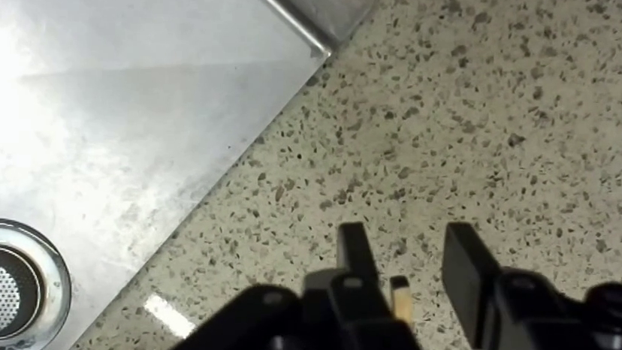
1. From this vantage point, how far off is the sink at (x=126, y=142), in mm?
About 424 millimeters.
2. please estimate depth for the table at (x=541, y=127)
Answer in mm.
About 286 millimeters.
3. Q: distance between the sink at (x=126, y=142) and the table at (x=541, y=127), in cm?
About 29.4 centimeters.
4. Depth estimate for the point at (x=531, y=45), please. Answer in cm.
About 28.5 centimeters.
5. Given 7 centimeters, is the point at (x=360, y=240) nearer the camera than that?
No.
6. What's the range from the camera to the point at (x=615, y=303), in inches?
About 4.6 inches.
